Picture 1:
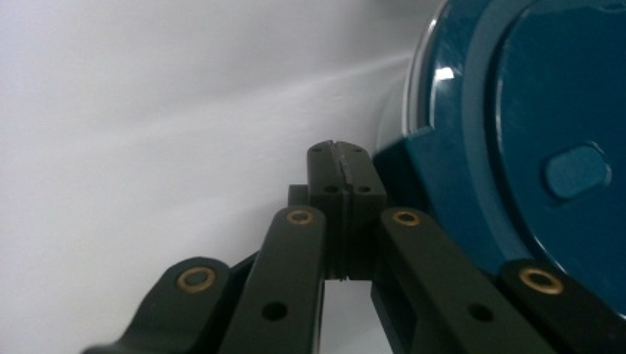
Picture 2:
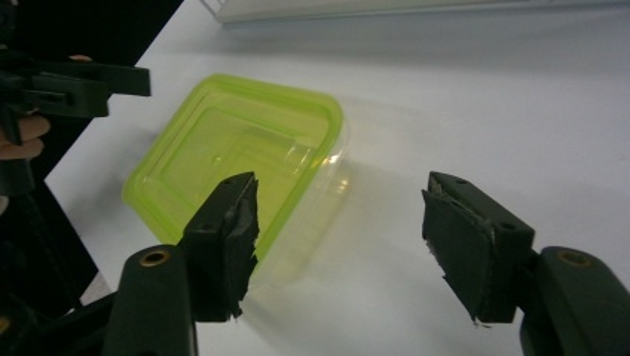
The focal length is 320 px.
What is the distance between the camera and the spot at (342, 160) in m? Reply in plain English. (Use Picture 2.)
About 0.206 metres.
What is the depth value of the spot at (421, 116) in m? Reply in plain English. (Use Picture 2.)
Maybe 0.190 metres.
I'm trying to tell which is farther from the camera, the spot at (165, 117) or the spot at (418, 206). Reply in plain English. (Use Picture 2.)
My answer is the spot at (165, 117).
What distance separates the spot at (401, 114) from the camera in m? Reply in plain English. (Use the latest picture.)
0.198 metres or so.
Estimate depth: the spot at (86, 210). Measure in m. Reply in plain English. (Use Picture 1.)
Roughly 0.115 metres from the viewpoint.
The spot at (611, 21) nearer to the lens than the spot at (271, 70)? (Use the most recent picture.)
yes
